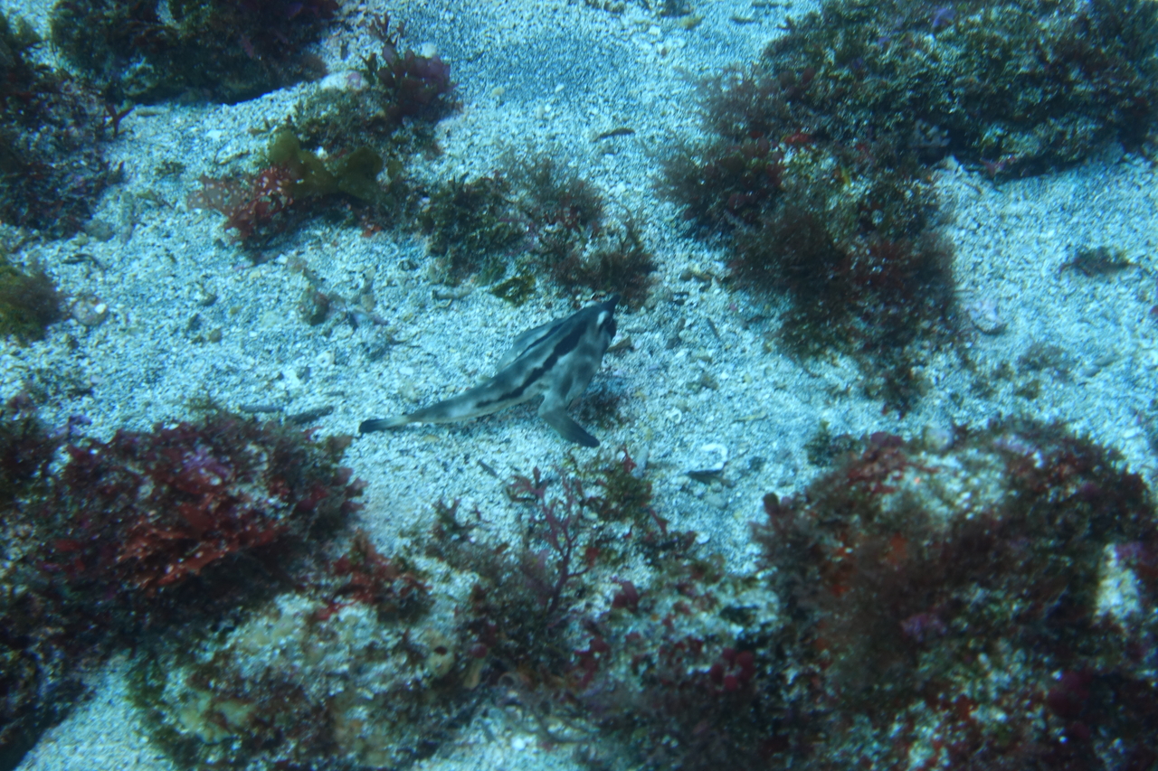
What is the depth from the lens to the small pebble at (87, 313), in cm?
141.8
